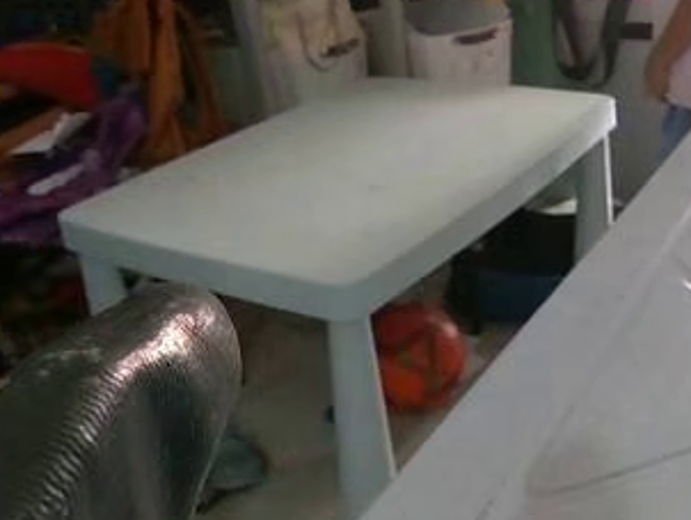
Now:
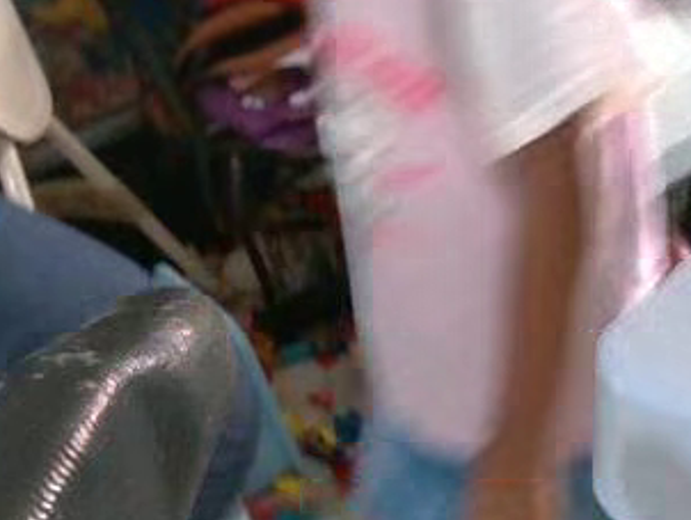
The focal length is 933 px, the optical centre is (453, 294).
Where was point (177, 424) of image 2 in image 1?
on the gripper
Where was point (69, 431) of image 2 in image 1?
on the gripper
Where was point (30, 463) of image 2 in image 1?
on the gripper
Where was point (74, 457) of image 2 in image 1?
on the gripper
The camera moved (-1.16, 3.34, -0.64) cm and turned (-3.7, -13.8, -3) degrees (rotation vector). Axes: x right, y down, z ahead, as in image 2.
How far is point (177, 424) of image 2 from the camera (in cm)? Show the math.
Match in image 1: it moves with the camera, so can't triangulate
Depth ≈ 8.7 cm
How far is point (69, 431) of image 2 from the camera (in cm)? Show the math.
Match in image 1: it moves with the camera, so can't triangulate
Depth ≈ 6.8 cm
